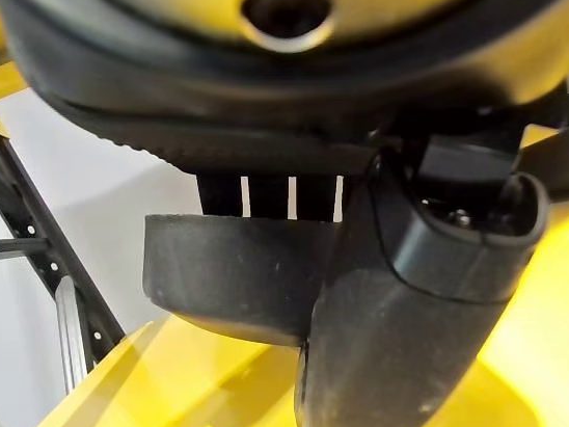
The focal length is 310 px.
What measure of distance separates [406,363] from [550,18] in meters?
0.061

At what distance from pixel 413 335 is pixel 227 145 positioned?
0.051m

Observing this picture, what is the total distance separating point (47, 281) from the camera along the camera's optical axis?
49.4 cm

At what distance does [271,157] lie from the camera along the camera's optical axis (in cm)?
6.9

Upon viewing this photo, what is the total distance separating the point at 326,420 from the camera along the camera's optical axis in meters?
0.074

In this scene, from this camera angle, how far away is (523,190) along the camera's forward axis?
0.186 feet

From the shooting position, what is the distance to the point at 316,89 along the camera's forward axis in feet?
0.162

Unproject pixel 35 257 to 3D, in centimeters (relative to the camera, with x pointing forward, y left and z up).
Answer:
(48.8, 37.2, -6.7)

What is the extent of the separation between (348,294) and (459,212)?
0.087 feet

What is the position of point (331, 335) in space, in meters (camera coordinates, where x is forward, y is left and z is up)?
(0.068, -0.011, -0.027)

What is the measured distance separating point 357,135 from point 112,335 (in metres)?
0.557

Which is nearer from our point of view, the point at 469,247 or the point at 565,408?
the point at 469,247

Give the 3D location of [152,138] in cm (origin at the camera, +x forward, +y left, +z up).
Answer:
(6.3, 2.5, 1.4)

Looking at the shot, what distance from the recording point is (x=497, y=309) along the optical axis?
0.056 meters

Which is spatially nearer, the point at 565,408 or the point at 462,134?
the point at 462,134

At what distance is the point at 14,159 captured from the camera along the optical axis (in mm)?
485

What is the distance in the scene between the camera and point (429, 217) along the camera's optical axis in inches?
2.04

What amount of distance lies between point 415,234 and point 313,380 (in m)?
0.047

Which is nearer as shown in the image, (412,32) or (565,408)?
(412,32)

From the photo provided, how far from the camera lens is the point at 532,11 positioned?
0.137ft
